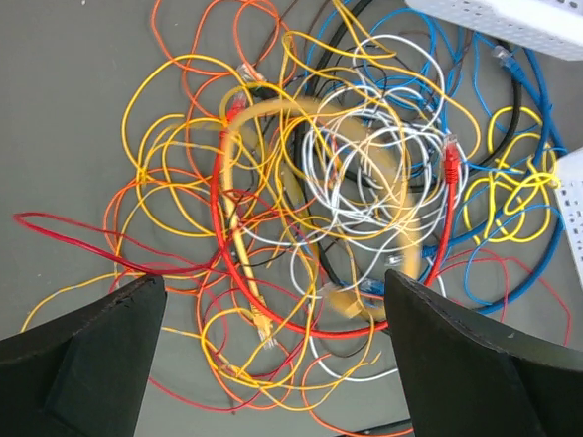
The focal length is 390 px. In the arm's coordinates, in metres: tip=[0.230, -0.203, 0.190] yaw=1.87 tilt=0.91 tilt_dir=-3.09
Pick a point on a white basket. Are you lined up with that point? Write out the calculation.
White basket: at (539, 21)
Spot straight below the gripper: (212, 255)
Offset right in the picture: about 0.208 m
Offset up in the picture: about 0.161 m
Picture right, in the arm's axes = (cos(yaw), sin(yaw)) = (cos(1.87), sin(1.87)) = (-0.295, 0.956)
Picture up, in the arm's axes = (-sin(yaw), cos(yaw)) = (-0.956, -0.295)
Move = offset right * picture right + offset up * picture up = 0.208 * (-0.295, 0.956) + 0.161 * (-0.956, -0.295) = (-0.215, 0.151) m
Goal = tip + move = (0.230, -0.203) + (-0.215, 0.151) = (0.015, -0.052) m
Distance to move = sqrt((-0.215)^2 + 0.151^2) = 0.263 m
Lined up (within 0.02 m)? 0.263 >= 0.02, so no
